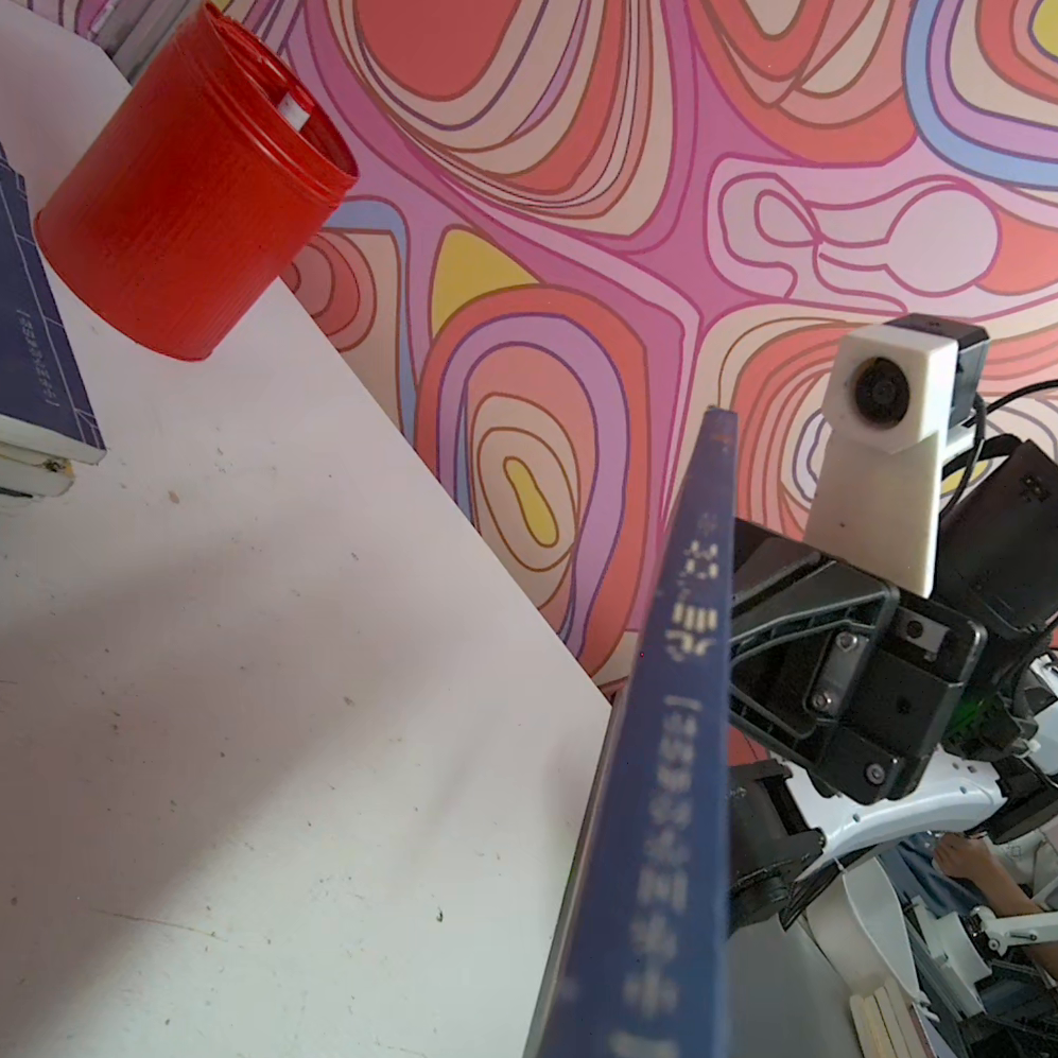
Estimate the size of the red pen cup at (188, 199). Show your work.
Physical size ≈ 18.1 cm
Opposite edges: (95, 310), (293, 76)
Apparent size = √((293 − 95)² + (310 − 76)²) = 307 px
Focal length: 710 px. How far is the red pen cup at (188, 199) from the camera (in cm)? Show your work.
Depth = focal length × physical size / apparent size = 710 × 18.1 / 307 = 41.9 cm
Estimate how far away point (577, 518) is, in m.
0.737
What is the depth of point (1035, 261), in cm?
62.1
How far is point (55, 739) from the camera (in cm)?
25.9
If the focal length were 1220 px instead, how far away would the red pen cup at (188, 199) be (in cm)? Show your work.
Depth = focal length × physical size / apparent size = 1220 × 18.1 / 307 = 71.9 cm
